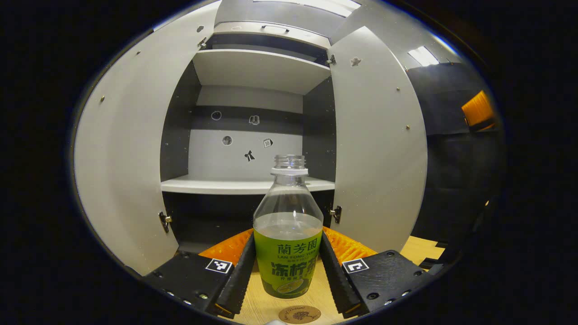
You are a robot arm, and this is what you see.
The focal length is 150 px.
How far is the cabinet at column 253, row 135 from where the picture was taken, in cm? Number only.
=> 55.6
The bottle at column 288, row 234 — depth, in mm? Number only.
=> 93
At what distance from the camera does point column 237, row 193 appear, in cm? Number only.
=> 27.9
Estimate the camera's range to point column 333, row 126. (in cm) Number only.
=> 41.7
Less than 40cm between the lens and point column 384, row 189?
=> yes
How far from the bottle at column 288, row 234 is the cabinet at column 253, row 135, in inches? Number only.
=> 20.4
